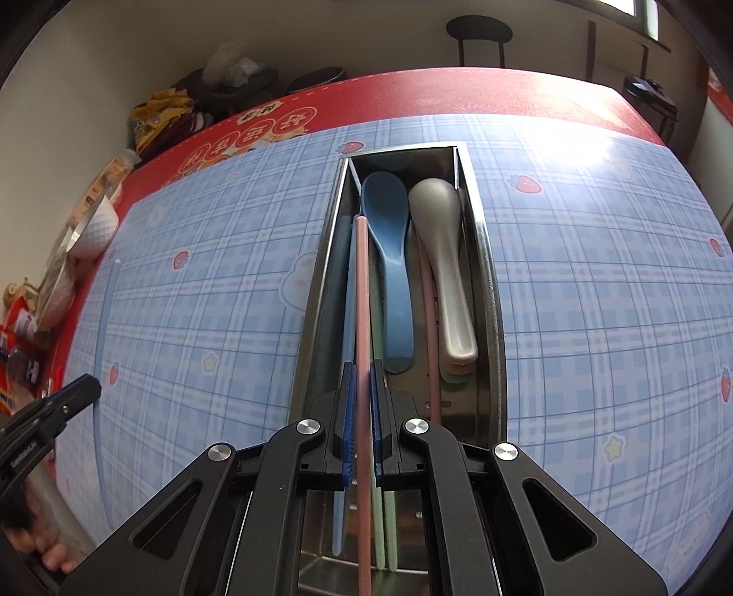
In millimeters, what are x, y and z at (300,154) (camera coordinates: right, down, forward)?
(-70, -173, 290)

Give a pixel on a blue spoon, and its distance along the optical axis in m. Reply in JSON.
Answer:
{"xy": [389, 239], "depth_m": 0.182}

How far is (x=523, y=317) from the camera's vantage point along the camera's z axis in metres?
0.150

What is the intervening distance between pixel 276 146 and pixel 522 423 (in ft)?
1.270

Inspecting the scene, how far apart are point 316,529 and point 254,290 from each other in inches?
6.92

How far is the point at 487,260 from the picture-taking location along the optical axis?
0.422ft

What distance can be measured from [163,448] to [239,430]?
91 millimetres

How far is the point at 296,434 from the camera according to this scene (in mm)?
73

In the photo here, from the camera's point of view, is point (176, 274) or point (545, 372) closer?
point (545, 372)

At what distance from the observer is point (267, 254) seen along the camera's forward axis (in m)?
0.227

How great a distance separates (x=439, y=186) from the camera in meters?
0.174

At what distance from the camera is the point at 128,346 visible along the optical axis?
23.4cm

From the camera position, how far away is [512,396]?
0.133 metres

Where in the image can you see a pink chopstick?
(362, 284)

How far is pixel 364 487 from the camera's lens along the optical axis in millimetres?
109

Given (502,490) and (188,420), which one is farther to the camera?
(188,420)

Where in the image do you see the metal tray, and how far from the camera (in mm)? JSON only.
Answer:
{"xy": [492, 284], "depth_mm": 123}

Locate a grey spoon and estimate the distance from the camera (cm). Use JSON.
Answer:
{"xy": [441, 248], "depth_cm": 16.1}

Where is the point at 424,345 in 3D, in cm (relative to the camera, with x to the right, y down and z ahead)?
(3.6, 2.4, 16.0)

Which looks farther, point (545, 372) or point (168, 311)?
point (168, 311)

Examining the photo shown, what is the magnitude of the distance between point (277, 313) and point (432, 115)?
27.7 cm
